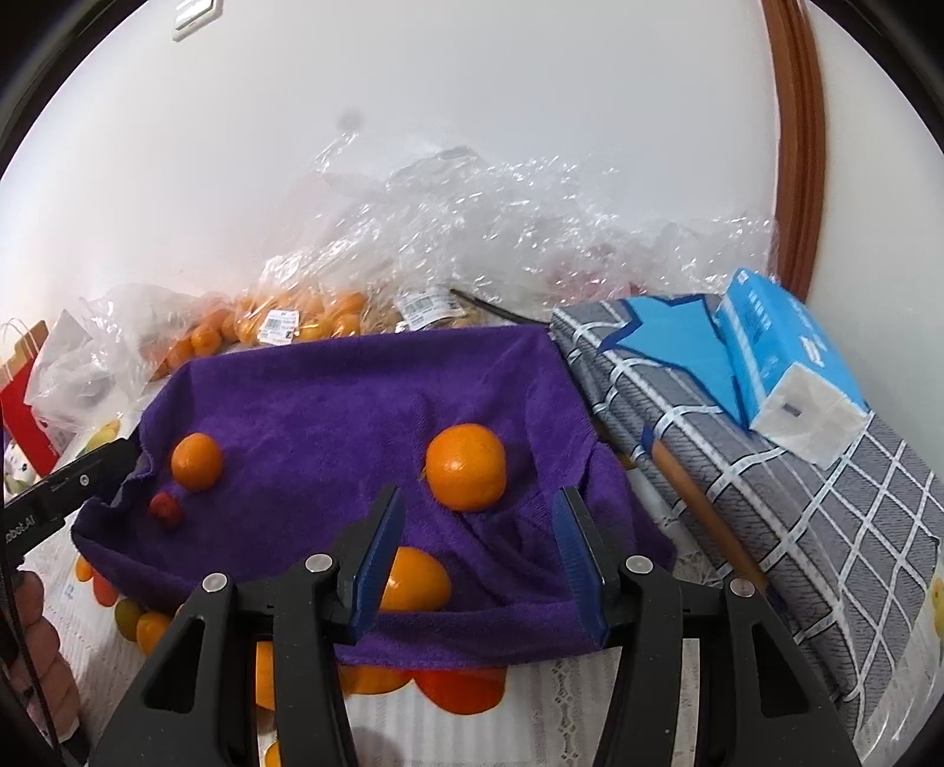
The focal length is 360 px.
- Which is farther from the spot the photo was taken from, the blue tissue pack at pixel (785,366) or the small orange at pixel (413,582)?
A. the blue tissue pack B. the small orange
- A
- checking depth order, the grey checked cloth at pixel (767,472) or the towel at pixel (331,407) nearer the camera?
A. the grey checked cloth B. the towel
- A
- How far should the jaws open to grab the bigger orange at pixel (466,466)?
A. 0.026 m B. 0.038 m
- B
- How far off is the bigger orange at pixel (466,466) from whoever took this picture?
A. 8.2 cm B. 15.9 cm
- B
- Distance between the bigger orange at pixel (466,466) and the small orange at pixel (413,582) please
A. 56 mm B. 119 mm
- A
